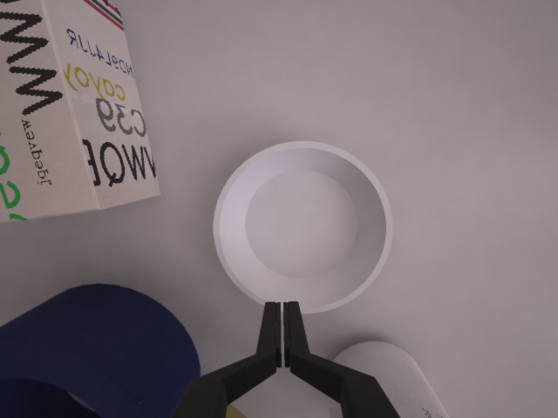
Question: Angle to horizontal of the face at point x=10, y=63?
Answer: ~0 deg.

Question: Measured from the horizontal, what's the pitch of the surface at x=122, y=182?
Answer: ~90 deg.

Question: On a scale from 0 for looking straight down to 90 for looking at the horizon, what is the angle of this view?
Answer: ~11 deg.

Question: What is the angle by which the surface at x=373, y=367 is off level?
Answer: ~90 deg.

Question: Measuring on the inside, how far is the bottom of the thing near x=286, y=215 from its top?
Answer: ~1.3 cm.

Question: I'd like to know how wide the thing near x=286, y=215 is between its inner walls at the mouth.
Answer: ~7.7 cm.

